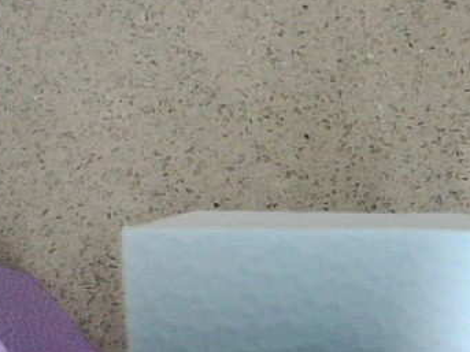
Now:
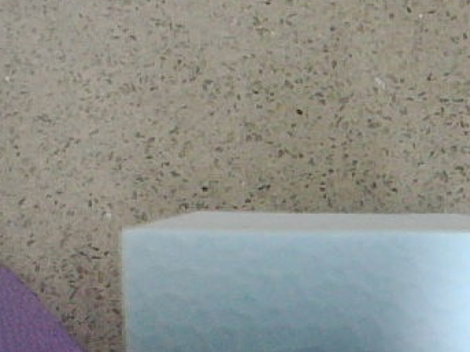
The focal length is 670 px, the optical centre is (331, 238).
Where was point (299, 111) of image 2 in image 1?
[306, 136]
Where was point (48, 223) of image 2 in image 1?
[69, 233]
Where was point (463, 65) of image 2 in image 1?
[460, 97]
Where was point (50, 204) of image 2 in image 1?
[71, 215]
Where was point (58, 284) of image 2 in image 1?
[76, 290]
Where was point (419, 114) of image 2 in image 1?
[418, 142]
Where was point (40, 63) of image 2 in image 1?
[67, 84]
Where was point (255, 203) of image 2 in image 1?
hidden
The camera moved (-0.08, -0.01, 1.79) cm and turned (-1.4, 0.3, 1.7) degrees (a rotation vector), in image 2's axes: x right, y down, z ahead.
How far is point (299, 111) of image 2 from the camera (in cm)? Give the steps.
Same point in image 1: (306, 136)
Lens distortion: small
Corrected for the turn = (306, 136) rotated by (1.4, -0.3, -1.7) degrees = (299, 120)
Disparity in y = 120 - 111 = 9 px, too small to triangulate
Depth by eye: about 25.4 cm
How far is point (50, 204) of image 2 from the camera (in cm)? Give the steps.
Same point in image 1: (71, 215)
Lens distortion: small
Corrected for the turn = (71, 215) rotated by (1.4, -0.3, -1.7) degrees = (66, 206)
Disparity in x = 66 - 50 = 16 px
Pixels from centre = 66 - 331 = -265 px
Depth = (focal length * move right - pixels from centre * move ahead) / disparity = (670 * (-0.08) - (-265) * 1.79) / 16 = (-53.6 - (-474.35)) / 16 = 420.75 / 16 = 26.3 cm
